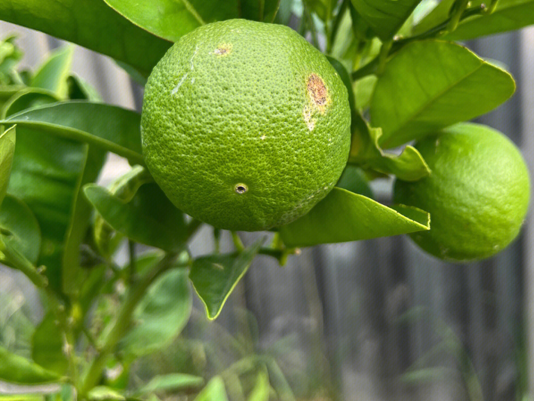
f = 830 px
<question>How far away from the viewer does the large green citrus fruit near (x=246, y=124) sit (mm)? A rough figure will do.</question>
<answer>246 millimeters</answer>
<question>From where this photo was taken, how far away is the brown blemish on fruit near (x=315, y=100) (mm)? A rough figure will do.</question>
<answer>255 millimeters</answer>
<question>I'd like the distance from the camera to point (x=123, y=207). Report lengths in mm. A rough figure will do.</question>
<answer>311 millimeters</answer>
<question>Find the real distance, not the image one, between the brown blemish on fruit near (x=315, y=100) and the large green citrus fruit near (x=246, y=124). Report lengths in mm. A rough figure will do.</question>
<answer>23 millimeters</answer>
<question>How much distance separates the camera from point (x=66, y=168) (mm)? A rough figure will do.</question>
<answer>361 millimeters</answer>
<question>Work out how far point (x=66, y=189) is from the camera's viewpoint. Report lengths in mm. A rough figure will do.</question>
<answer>362 millimeters</answer>
